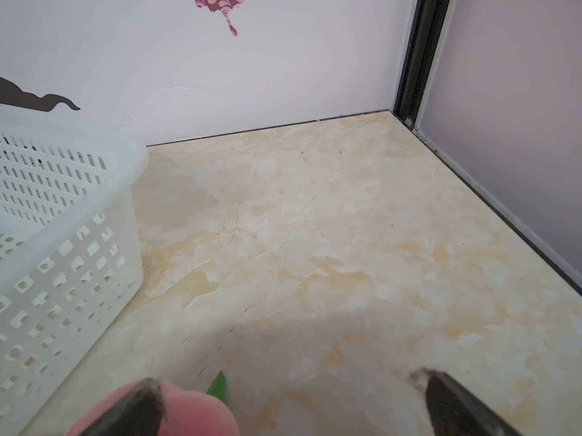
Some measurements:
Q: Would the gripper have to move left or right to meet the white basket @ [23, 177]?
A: left
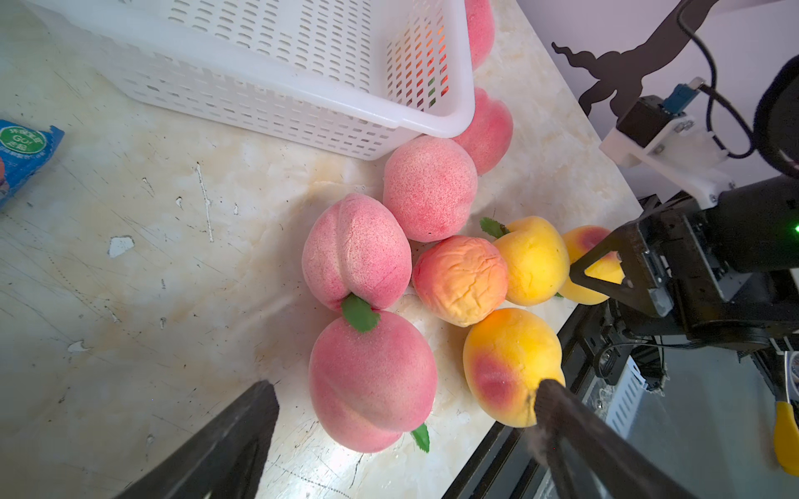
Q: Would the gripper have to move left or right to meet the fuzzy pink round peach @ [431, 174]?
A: right
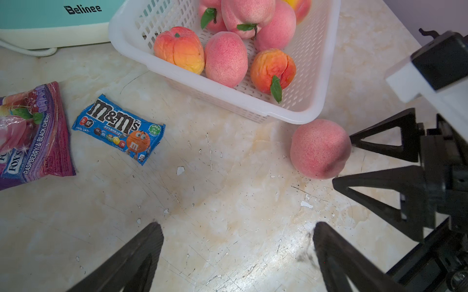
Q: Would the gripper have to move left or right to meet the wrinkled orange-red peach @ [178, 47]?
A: left
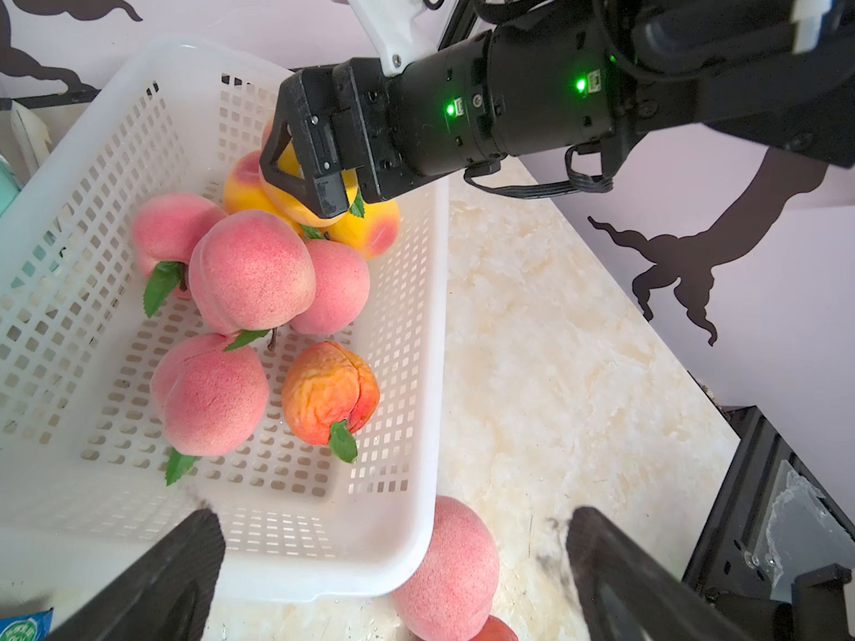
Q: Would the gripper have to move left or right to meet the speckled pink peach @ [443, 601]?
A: right
